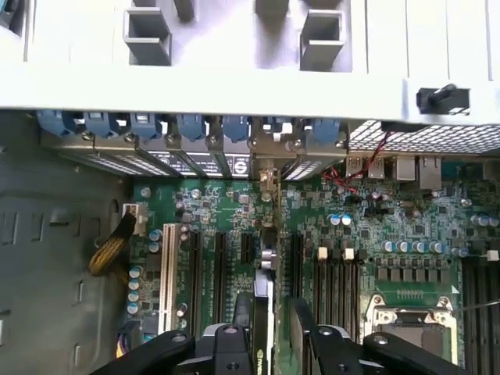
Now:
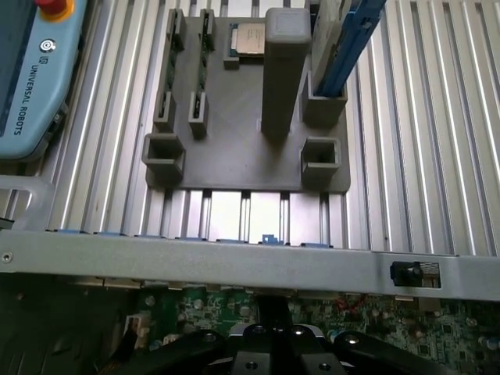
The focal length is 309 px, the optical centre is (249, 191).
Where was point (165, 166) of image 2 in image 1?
[150, 48]
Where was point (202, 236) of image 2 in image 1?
hidden
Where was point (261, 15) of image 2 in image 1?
out of view
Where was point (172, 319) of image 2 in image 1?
[170, 210]
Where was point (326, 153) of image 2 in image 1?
[329, 32]
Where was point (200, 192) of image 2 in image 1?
hidden
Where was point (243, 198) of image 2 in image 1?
hidden
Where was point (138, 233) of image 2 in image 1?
hidden
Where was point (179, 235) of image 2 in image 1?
hidden
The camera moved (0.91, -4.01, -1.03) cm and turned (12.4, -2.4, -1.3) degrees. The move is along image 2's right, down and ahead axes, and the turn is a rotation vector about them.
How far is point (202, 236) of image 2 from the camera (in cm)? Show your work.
In image 1: hidden, so can't triangulate
Estimated depth ≈ 30.2 cm
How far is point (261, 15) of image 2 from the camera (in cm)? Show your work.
In image 1: out of view, so can't triangulate
Estimated depth ≈ 37.9 cm
